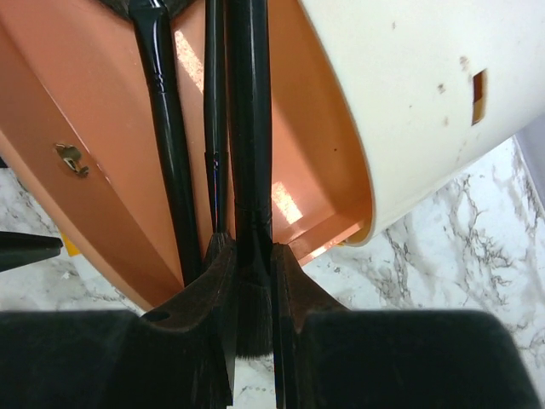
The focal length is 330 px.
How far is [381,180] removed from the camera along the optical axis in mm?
125

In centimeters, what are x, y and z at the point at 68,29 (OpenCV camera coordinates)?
(-9.5, -8.1, 15.1)

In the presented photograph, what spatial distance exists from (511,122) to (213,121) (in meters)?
0.14

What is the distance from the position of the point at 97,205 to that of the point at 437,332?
0.431ft

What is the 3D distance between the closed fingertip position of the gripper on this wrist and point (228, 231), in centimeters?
3.1

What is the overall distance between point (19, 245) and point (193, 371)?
0.324 feet

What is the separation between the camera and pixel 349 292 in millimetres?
405

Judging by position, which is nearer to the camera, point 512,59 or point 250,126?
point 250,126

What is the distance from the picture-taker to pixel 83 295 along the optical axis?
13.24 inches

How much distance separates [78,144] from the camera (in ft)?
0.50

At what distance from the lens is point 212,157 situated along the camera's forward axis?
0.539 ft

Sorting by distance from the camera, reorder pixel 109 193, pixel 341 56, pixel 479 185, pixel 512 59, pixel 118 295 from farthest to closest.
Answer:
pixel 479 185 > pixel 118 295 > pixel 109 193 > pixel 512 59 > pixel 341 56

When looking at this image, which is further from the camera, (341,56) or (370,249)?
(370,249)

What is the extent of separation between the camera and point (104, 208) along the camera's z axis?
137 mm

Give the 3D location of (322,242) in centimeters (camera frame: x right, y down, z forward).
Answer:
(2.3, 1.8, 16.7)

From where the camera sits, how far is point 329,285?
398 millimetres

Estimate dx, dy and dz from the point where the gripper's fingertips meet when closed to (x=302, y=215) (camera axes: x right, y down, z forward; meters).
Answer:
(0.021, -0.015, 0.039)

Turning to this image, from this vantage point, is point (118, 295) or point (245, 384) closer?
point (118, 295)

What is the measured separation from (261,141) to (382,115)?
1.67 inches

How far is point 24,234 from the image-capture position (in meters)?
0.12

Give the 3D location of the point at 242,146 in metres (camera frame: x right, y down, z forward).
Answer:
(-0.011, -0.020, 0.108)

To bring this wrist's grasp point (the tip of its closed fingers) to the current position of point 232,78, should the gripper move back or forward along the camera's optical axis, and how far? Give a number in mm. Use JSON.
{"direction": "back", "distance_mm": 52}

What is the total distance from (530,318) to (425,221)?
9.56 inches

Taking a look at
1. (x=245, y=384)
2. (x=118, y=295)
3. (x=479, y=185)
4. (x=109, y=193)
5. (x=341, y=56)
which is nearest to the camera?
(x=341, y=56)

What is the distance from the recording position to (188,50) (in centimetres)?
16.0

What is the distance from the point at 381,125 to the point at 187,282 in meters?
0.12

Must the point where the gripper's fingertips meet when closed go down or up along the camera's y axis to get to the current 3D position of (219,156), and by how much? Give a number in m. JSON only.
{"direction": "up", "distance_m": 0.044}
